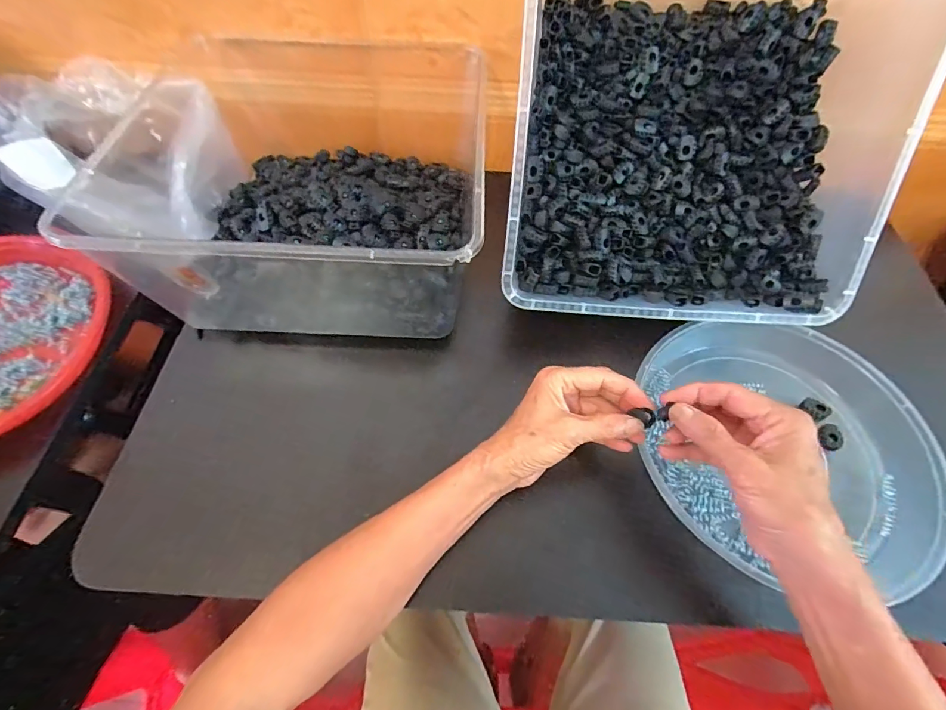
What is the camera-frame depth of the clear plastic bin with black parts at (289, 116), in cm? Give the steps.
Edges: (39, 222), (484, 236)
Real size across the line of sight: about 45.2 cm
Size in pixels = sqrt((484 - 39)^2 + (236 - 222)^2) = 445 px
Focal length: about 420 px
Distance = focal length * real size / size in pixels = 420 * 45.2 / 445 = 42.7 cm
